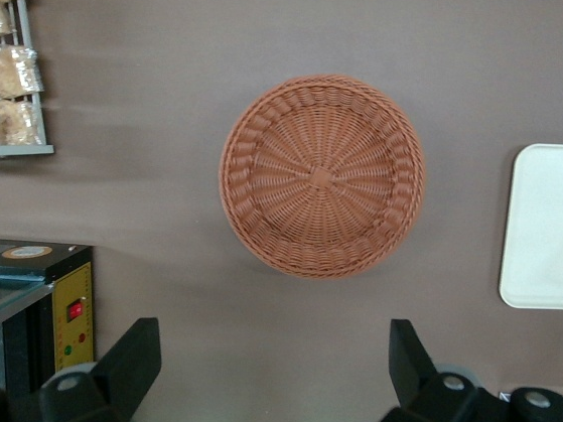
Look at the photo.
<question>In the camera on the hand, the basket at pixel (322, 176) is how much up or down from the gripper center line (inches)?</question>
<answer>Go 0.6 inches up.</answer>
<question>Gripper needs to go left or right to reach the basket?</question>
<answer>Right, as far as I can tell.</answer>
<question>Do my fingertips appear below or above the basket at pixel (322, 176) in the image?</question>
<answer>In the image, the fingertips are below the basket at pixel (322, 176).</answer>
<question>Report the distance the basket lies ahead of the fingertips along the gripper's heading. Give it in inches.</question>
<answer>17.4 inches.</answer>
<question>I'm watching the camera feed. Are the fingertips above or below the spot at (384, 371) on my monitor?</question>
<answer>The fingertips appear above the spot at (384, 371) in the photo.</answer>
